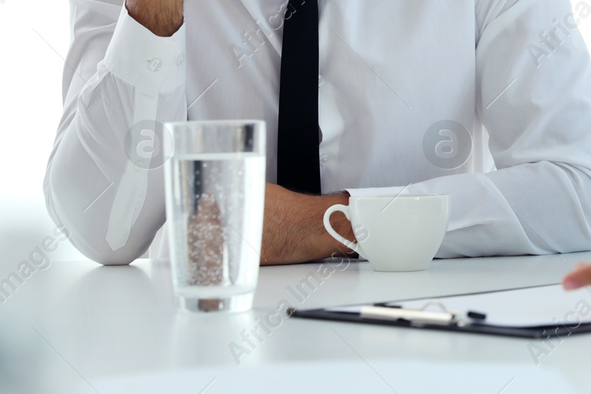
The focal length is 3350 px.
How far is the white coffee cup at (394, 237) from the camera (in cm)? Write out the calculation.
Edges: (323, 224), (448, 224)
Real size across the line of sight ~ 9.7 cm
Size in pixels = 448 - 323 = 125 px
Distance = focal length * real size / size in pixels = 3350 * 9.7 / 125 = 260.0 cm
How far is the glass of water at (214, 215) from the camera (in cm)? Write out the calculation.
Edges: (214, 120), (214, 311)
Real size across the line of sight ~ 13.3 cm
Size in pixels = 311 - 120 = 191 px
Distance = focal length * real size / size in pixels = 3350 * 13.3 / 191 = 233.3 cm
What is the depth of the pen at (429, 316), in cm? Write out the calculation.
Edges: (359, 311), (482, 319)
Real size across the line of sight ~ 8.4 cm
Size in pixels = sqrt((482 - 359)**2 + (319 - 311)**2) = 123 px
Distance = focal length * real size / size in pixels = 3350 * 8.4 / 123 = 228.8 cm
